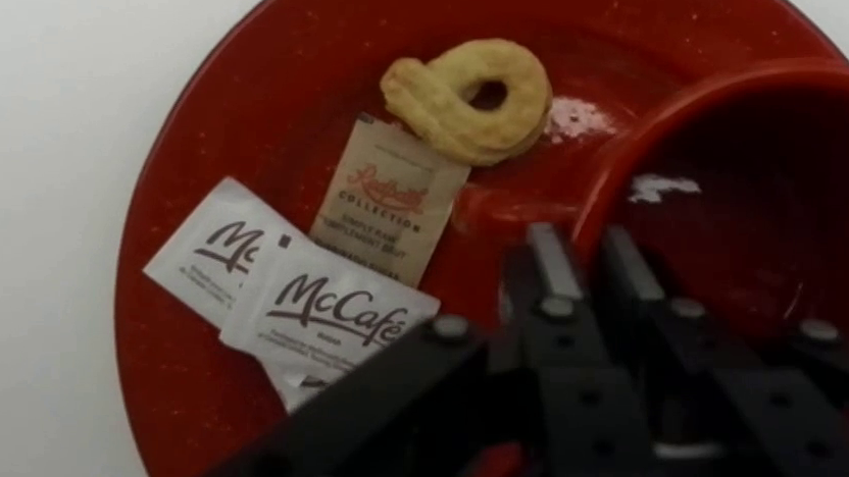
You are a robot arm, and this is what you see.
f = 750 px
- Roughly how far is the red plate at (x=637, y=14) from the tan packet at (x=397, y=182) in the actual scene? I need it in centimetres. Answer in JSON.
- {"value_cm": 9.5}
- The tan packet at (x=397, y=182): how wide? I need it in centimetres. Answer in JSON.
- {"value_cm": 4.1}
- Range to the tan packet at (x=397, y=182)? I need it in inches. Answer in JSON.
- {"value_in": 9.8}
